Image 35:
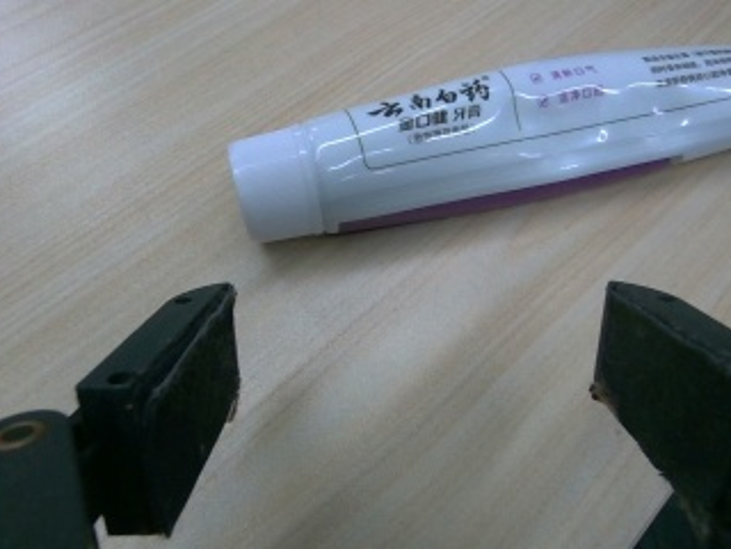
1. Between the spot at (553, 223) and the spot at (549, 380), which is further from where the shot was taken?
the spot at (553, 223)
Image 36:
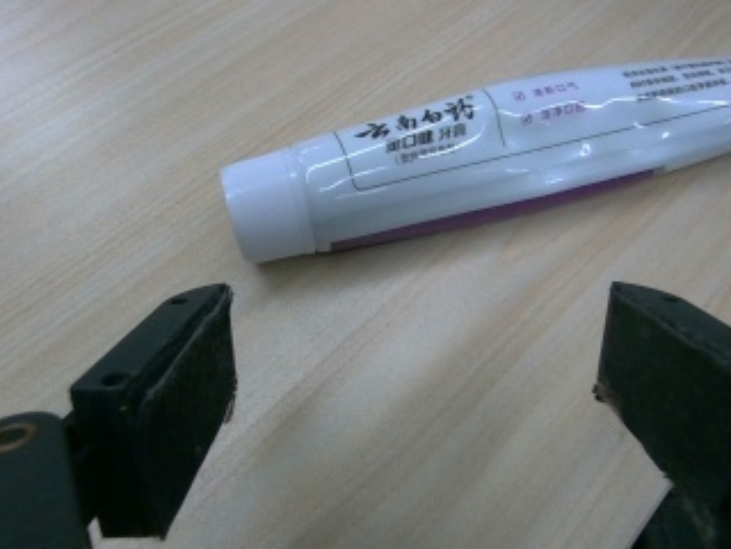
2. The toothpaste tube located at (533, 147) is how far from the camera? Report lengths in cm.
~13.6 centimetres
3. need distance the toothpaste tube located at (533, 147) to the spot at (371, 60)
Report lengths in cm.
~7.7 centimetres
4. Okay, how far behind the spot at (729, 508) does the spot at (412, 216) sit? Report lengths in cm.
~6.8 centimetres
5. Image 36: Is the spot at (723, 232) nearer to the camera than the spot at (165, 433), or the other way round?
the spot at (165, 433)
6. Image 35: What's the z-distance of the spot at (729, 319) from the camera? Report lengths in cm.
~13.0 centimetres
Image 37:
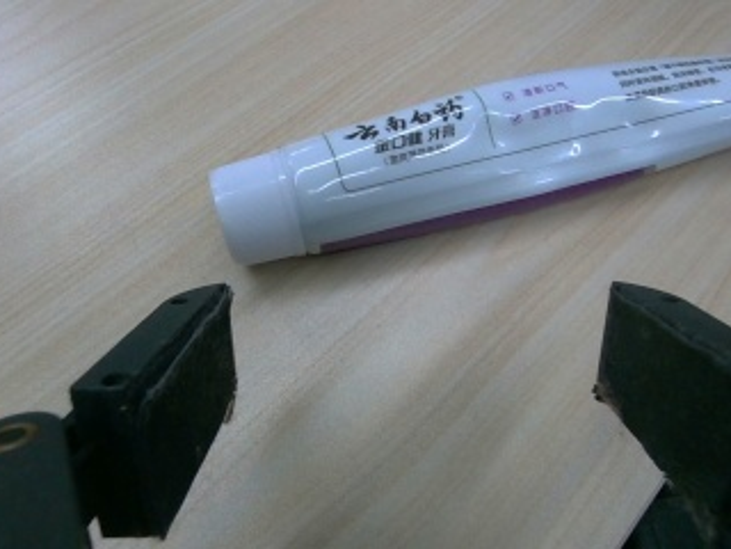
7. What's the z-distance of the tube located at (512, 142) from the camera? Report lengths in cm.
~13.5 centimetres
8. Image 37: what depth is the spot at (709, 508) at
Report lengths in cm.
~6.5 centimetres
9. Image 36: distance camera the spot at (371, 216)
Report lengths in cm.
~12.9 centimetres
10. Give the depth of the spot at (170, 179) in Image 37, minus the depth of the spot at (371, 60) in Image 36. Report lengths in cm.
-2.4 centimetres
